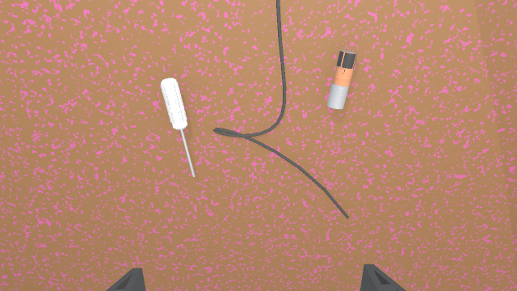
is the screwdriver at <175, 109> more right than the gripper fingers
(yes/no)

No

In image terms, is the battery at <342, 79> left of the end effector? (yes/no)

No

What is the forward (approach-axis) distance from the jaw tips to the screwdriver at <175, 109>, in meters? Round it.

0.28 meters

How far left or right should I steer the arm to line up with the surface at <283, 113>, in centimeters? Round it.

Right by 4 centimeters

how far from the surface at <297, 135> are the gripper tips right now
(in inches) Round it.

12 inches

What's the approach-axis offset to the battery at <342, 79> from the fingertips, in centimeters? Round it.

28 centimeters

